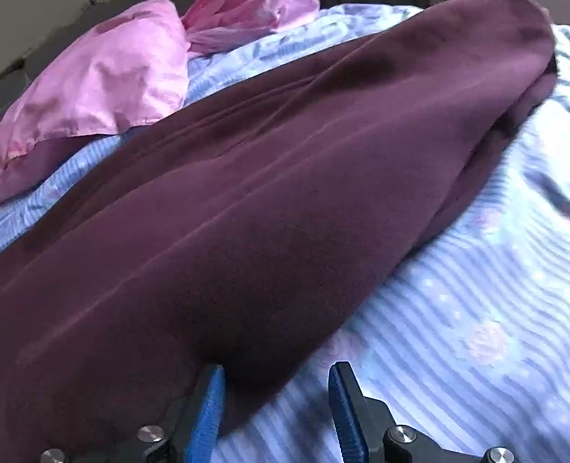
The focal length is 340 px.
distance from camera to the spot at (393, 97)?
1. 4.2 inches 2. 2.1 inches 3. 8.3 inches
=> 3.
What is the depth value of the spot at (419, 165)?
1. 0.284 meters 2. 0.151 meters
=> 2.
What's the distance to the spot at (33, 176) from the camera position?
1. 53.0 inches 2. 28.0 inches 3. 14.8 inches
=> 3.
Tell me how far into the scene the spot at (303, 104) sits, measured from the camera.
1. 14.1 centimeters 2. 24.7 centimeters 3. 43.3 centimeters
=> 2.
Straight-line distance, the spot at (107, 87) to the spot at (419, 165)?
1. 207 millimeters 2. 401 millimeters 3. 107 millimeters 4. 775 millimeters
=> 2.
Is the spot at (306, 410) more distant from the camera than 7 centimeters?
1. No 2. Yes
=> 2.
